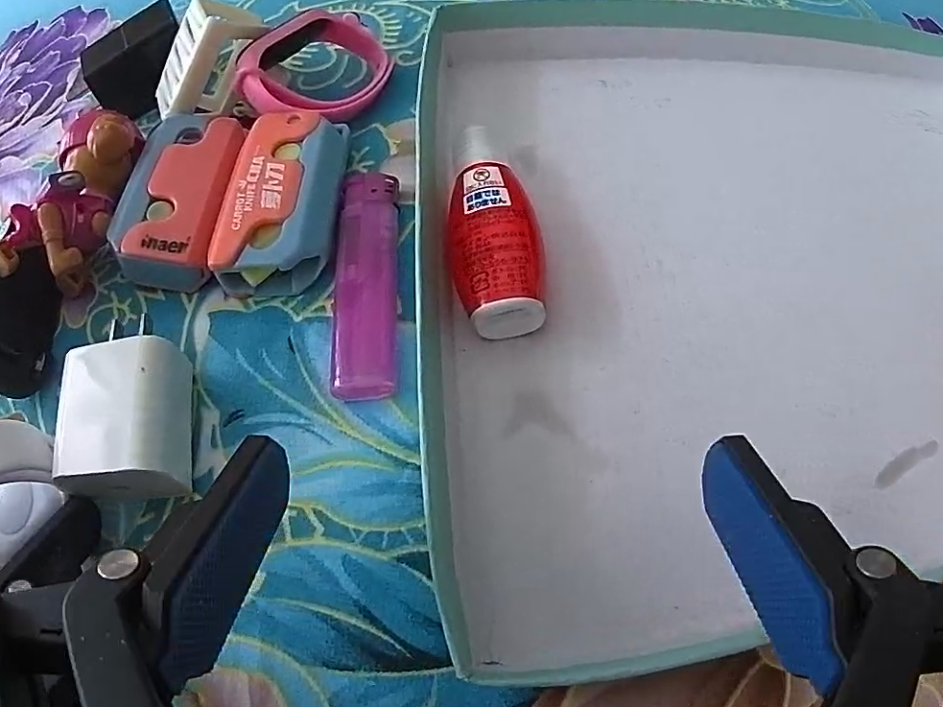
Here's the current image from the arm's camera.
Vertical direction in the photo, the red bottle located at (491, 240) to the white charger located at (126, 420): down.
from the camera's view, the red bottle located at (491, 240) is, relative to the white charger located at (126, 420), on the right.
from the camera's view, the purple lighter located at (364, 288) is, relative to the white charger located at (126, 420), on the right.
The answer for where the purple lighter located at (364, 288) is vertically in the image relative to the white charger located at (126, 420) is up.
